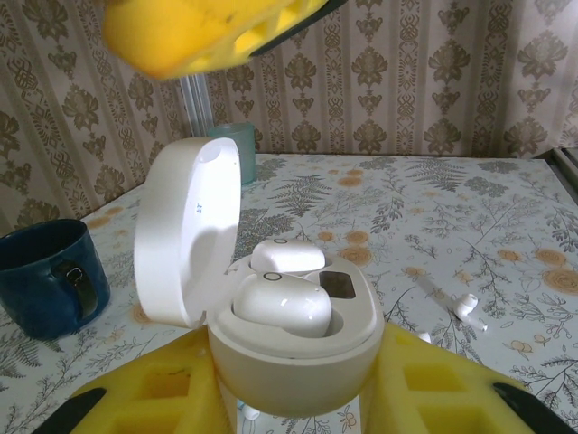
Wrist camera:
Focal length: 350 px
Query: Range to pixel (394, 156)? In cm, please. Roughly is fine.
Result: approximately 67 centimetres
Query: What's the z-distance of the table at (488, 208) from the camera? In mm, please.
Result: approximately 463 millimetres
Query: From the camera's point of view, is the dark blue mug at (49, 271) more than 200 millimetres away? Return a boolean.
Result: true
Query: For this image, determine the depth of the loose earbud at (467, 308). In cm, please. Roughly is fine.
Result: approximately 30 centimetres
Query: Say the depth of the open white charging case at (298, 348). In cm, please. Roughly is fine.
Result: approximately 6 centimetres
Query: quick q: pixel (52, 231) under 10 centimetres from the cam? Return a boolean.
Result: false
